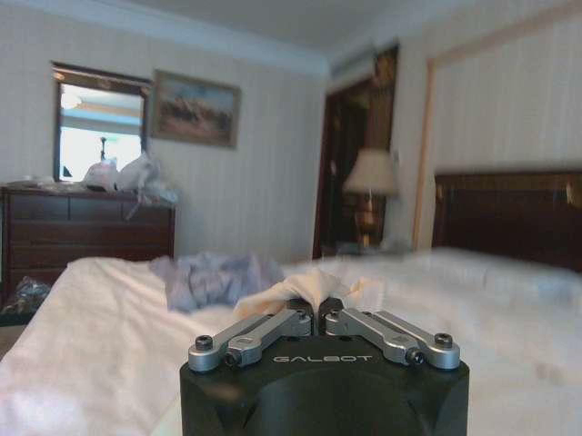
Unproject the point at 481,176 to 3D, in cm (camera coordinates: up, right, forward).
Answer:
(26.9, 110.9, 208.6)

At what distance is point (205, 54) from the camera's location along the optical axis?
11.092 ft

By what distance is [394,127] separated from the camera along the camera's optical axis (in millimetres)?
2881

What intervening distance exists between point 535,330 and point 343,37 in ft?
10.72

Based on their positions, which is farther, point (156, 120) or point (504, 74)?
point (156, 120)

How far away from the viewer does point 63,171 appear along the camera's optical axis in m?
2.95

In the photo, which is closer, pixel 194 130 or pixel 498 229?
pixel 498 229

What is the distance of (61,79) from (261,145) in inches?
70.55

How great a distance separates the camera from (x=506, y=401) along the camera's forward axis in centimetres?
63.4

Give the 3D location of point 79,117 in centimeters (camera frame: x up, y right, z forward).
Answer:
(87.7, -177.3, 297.0)

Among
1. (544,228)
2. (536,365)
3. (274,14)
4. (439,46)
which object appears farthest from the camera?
(274,14)

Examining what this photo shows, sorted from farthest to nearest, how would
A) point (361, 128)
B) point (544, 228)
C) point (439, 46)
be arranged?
point (361, 128)
point (439, 46)
point (544, 228)

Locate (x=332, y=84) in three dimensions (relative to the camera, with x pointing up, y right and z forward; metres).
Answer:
(1.457, 0.426, 3.782)

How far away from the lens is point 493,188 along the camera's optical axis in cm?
202.3

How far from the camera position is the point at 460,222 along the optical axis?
222.0 centimetres

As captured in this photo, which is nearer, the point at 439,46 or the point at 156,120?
the point at 439,46

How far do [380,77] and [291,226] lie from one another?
1.73m

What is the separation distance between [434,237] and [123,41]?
3.02 m

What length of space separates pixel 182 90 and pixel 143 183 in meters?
1.08

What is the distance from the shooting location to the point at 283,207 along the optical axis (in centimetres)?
386.3

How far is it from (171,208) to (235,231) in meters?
0.88

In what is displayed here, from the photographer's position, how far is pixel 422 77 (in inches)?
103.41

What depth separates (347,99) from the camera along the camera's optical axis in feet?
12.19
